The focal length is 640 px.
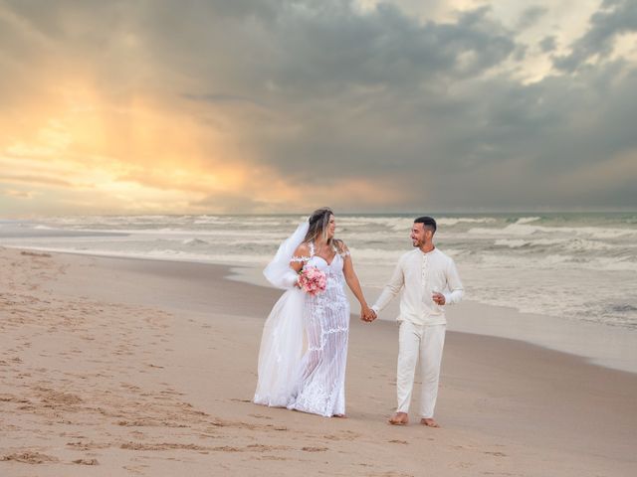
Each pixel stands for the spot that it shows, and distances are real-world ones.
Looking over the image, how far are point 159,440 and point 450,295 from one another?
2921 millimetres

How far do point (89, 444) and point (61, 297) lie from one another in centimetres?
894

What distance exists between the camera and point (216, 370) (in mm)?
7660

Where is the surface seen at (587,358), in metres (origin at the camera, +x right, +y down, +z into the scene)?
(4.05, 1.80, 9.68)

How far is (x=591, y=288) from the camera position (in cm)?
1775

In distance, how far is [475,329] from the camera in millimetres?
12242

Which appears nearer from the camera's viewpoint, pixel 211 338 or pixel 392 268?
pixel 211 338

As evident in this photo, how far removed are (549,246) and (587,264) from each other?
345 inches

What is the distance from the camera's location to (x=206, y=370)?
24.8 feet

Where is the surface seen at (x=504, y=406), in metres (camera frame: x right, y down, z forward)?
(2.06, 1.87, 7.12)

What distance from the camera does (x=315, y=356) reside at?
624cm

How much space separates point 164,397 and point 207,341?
3.62 m

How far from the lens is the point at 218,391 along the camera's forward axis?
655 centimetres

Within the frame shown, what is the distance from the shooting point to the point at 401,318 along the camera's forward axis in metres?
6.01

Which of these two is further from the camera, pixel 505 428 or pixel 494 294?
pixel 494 294

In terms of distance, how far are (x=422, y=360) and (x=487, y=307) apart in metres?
9.49

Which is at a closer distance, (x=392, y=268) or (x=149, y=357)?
(x=149, y=357)

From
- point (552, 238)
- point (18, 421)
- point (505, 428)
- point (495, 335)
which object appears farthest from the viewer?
point (552, 238)

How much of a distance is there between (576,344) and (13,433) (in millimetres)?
9172

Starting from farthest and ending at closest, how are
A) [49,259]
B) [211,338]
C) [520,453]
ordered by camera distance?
[49,259], [211,338], [520,453]

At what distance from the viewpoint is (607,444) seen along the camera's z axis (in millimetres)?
5789

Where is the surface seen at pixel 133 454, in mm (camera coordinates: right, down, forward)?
(-1103, 1294, 3844)

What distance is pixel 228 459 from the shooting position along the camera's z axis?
157 inches
